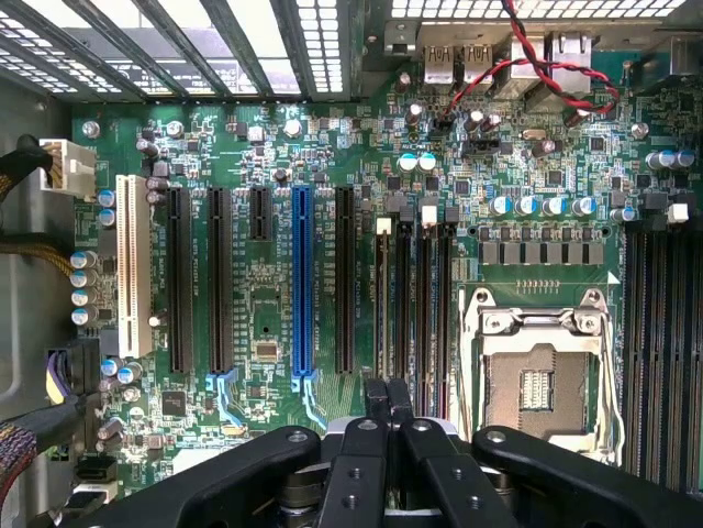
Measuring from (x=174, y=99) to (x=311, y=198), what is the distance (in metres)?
0.083

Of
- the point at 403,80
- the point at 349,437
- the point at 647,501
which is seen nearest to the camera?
the point at 647,501

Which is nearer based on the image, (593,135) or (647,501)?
(647,501)

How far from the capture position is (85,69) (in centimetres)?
17.5

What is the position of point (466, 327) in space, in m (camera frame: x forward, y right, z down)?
(0.212, 0.057, 0.029)

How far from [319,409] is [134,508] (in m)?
0.147

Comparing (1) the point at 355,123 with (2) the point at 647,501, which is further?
(1) the point at 355,123

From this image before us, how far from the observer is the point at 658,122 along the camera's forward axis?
0.692 ft

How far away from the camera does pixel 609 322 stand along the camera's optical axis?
21.1 cm

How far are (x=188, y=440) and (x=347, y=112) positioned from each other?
0.599ft

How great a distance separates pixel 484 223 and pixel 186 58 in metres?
0.150

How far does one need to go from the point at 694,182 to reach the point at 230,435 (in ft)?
0.868

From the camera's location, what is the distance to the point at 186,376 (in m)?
0.217

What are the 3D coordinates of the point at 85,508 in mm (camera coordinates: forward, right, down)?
(201, -125, 113)

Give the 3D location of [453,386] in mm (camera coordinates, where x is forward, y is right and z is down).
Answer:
(214, 51, 58)

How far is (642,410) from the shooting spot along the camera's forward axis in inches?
8.52

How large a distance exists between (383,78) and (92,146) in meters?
0.148

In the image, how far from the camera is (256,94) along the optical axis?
20.4 cm

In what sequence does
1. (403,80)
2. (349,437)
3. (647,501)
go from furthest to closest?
1. (403,80)
2. (349,437)
3. (647,501)

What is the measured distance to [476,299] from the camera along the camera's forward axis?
8.39 inches

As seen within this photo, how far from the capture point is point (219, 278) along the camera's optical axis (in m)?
0.205

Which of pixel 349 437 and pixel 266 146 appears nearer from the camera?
pixel 349 437

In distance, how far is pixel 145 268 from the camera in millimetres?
208
